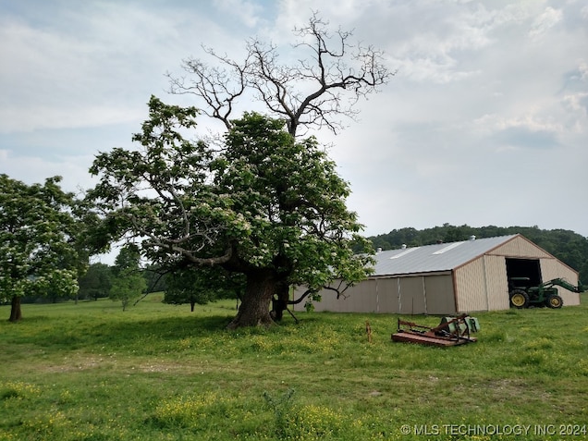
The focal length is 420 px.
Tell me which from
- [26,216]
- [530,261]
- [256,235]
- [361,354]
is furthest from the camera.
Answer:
[530,261]

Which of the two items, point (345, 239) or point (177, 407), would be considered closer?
point (177, 407)

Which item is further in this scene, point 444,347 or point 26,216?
point 26,216

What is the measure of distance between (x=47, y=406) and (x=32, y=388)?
1631 millimetres

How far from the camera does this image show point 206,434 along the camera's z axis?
781 cm

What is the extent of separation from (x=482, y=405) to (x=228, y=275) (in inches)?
678

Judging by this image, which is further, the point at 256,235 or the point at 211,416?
the point at 256,235

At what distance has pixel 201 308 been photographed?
5871 cm

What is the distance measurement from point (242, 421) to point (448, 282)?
26619 millimetres

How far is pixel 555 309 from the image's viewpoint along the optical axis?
33.7 m

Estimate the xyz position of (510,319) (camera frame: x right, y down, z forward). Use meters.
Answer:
(13.32, 6.08, 25.98)

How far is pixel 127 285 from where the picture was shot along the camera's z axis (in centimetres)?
6255

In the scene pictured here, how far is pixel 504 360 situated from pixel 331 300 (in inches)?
1153

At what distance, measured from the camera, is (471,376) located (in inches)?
456

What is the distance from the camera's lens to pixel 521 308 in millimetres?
35057

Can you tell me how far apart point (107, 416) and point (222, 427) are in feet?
8.55

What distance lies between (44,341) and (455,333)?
19760 millimetres

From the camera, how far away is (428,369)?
41.5 ft

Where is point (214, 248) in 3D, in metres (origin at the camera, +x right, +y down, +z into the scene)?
(-4.28, 1.50, 22.90)

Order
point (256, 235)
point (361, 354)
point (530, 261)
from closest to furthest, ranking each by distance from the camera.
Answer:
point (361, 354) → point (256, 235) → point (530, 261)

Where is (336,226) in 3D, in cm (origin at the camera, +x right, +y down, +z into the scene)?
(233, 30, 2295)

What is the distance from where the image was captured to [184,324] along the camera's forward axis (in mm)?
24993

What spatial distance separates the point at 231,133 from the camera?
75.0 ft
